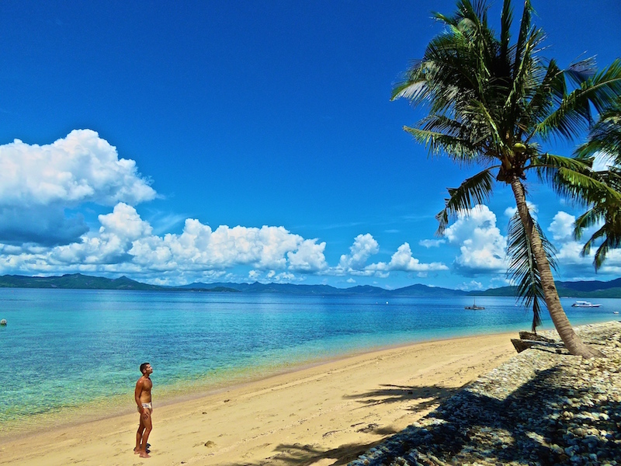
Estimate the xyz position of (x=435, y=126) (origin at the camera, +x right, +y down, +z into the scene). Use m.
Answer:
(4.13, -3.49, 12.17)

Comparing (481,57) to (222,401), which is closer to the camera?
(481,57)

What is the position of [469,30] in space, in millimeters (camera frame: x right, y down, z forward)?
(4732, -6028, 11008)

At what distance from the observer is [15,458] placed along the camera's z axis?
862 centimetres

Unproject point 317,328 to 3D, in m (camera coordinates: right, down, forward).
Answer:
(0.81, 11.66, 45.28)

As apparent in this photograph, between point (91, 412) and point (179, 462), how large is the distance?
7.24 metres

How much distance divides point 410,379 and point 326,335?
2409cm

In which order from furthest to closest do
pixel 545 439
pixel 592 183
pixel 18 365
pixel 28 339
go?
pixel 28 339, pixel 18 365, pixel 592 183, pixel 545 439

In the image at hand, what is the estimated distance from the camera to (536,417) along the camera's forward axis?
5.96 m

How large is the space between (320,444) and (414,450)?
10.4 ft

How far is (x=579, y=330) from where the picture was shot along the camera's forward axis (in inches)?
701

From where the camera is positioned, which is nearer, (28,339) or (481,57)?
(481,57)

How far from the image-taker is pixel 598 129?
13.0 m

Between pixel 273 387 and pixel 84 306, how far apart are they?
79.8 m

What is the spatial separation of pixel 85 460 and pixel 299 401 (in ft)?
19.6

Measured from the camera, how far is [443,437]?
5152 millimetres

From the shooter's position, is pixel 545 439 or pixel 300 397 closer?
pixel 545 439

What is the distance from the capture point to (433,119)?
1209 centimetres

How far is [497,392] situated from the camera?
7.50m

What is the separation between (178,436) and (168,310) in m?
74.6

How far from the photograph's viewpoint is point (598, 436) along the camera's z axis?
4.91 meters

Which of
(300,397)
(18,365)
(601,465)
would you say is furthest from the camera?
(18,365)

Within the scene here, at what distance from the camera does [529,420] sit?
587 cm
